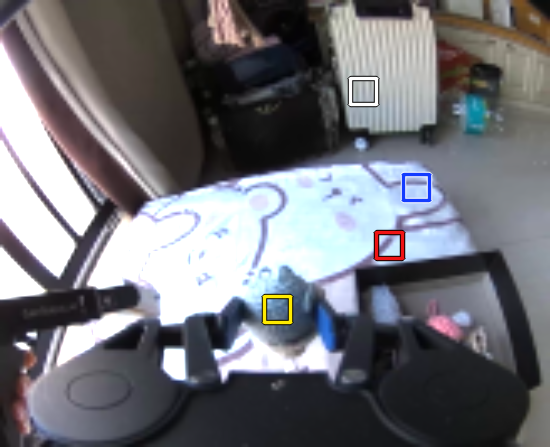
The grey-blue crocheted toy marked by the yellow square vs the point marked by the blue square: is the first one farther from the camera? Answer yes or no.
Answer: No.
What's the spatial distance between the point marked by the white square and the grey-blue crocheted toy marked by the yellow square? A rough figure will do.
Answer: 33 inches.
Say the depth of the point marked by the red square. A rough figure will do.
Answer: 14 inches.
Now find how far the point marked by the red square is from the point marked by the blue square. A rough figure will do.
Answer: 6 inches.
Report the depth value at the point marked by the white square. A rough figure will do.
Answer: 28 inches.
